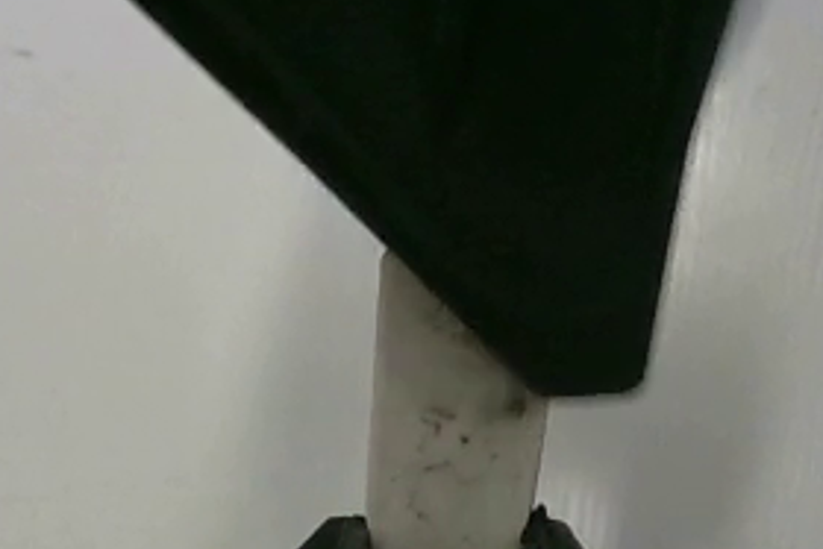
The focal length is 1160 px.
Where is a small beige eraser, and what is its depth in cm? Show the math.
Position in the image: (457, 453)
Opposite edges: (370, 461), (540, 472)
Apparent span = √((540 - 370)² + (472 - 461)²) = 170 px
True span ≈ 2.0 cm
Distance from the camera = focal length × true span / apparent span = 1160 × 2.0 / 170 = 13.6 cm
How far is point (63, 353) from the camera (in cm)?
44.1
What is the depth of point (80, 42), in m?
0.46
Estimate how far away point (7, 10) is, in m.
0.47
